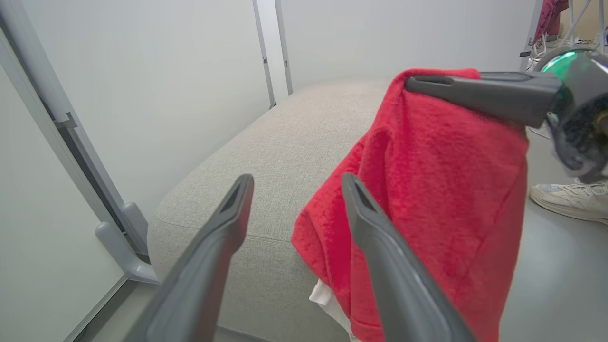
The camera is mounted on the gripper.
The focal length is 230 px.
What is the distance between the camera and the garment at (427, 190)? About 15.1 cm.
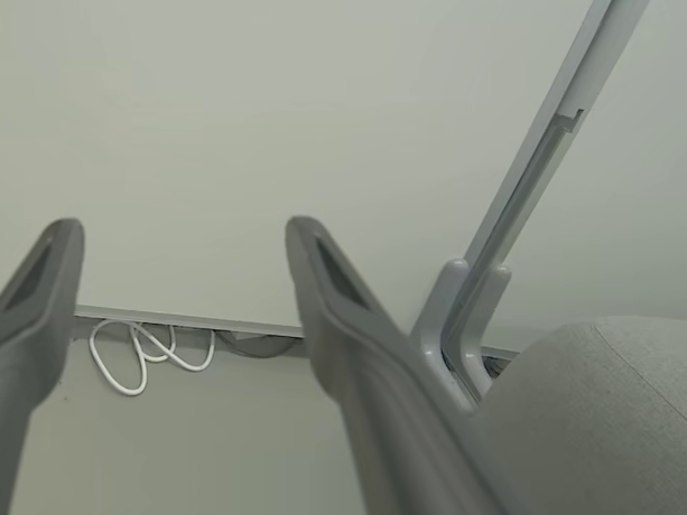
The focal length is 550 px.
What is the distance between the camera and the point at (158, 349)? About 84.9 cm.
